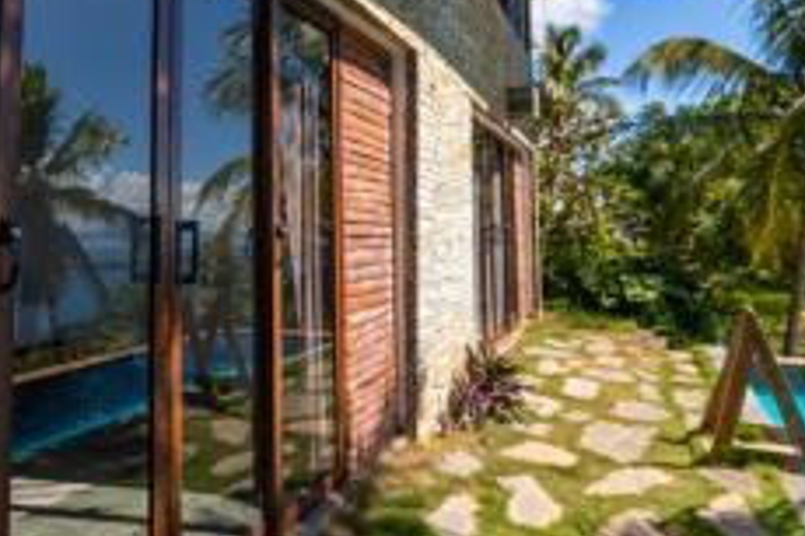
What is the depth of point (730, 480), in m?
4.816
